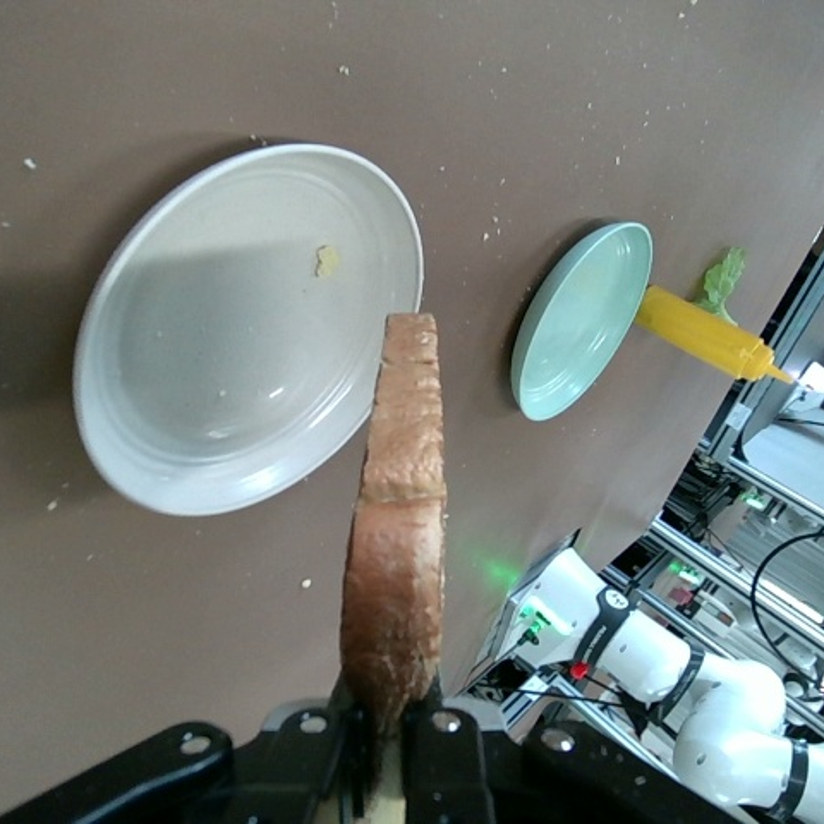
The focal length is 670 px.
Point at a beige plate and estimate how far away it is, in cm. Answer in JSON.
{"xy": [225, 342], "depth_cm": 33.0}
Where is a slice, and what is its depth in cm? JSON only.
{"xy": [397, 534], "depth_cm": 12.1}
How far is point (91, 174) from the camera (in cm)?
24.8
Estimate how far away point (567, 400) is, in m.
0.678
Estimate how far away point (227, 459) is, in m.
0.369
